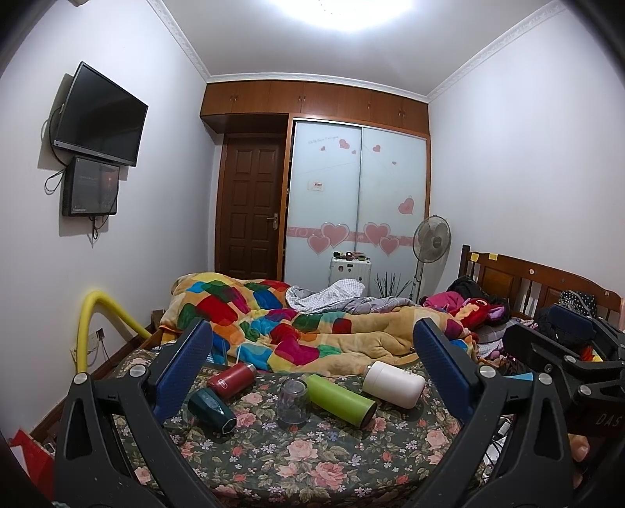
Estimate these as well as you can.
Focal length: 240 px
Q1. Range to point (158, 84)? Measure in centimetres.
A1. 119.5 cm from the camera.

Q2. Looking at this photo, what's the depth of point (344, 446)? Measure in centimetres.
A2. About 33.8 cm.

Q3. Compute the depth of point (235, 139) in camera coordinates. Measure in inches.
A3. 109.1 in from the camera.

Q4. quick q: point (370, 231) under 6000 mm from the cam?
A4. Yes.

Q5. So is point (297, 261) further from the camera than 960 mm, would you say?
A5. Yes.

